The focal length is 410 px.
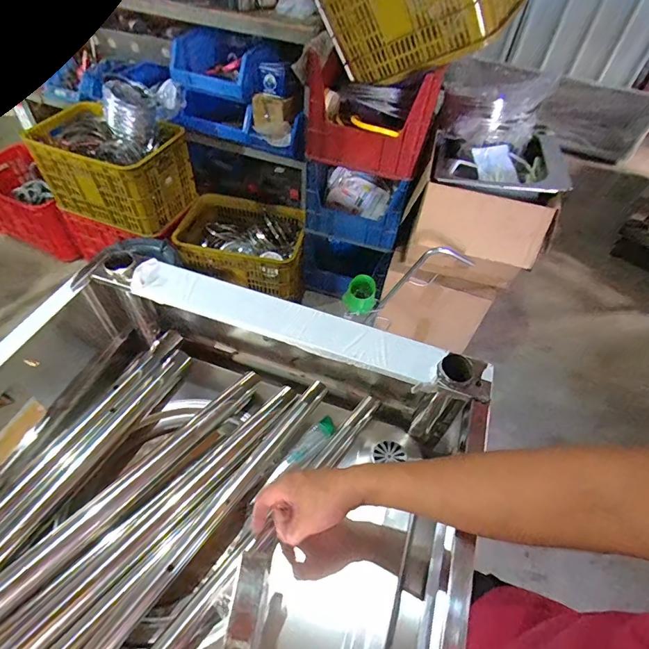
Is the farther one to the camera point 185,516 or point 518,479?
point 185,516

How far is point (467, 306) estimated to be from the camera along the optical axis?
64.10 inches

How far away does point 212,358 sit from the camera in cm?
87.1

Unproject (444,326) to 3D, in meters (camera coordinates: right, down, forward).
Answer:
(0.492, 0.010, 1.684)

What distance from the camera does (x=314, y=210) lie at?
1680 millimetres

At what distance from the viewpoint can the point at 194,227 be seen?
1.790 metres

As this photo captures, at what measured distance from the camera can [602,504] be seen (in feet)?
1.145

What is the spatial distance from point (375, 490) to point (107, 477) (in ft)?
1.492

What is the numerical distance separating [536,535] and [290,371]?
484 mm

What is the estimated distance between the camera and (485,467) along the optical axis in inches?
15.97

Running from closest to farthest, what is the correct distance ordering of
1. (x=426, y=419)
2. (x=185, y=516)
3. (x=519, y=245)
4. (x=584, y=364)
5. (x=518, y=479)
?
1. (x=518, y=479)
2. (x=185, y=516)
3. (x=426, y=419)
4. (x=519, y=245)
5. (x=584, y=364)

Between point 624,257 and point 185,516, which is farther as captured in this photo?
point 624,257

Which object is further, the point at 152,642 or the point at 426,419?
the point at 426,419

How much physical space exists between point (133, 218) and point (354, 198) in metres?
0.892

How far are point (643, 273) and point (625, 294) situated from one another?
150 mm

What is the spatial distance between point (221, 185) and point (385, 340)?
163.3 centimetres

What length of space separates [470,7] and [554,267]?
58.63 inches

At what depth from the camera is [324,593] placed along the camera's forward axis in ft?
1.857

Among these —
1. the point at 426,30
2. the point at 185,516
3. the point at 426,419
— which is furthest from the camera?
the point at 426,30

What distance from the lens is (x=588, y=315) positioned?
2.017m

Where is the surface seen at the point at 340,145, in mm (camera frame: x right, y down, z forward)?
(55, -606, 1391)

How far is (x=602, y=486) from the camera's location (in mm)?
349

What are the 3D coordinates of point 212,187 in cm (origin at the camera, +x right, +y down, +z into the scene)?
(-54.4, -66.2, 199.0)
